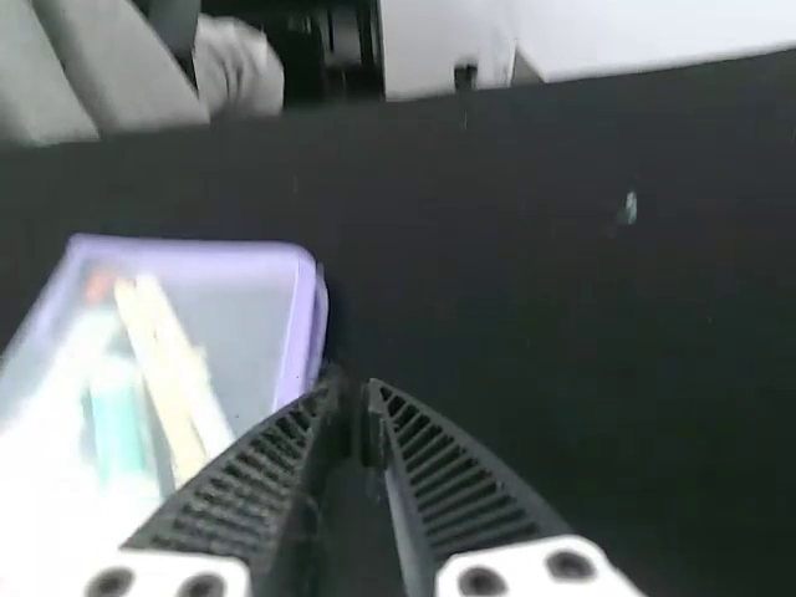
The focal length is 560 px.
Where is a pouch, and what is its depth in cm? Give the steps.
Pixel: (175, 360)
Endpoints: (146, 384), (205, 365)
Size in pixels = sqrt((205 - 146)**2 + (384 - 365)**2) = 62 px
Real size ~ 2.5 cm
Distance from the camera = focal length * real size / size in pixels = 560 * 2.5 / 62 = 22.6 cm
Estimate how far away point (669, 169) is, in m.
0.290
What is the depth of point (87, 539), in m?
0.200
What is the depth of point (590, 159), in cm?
30.1
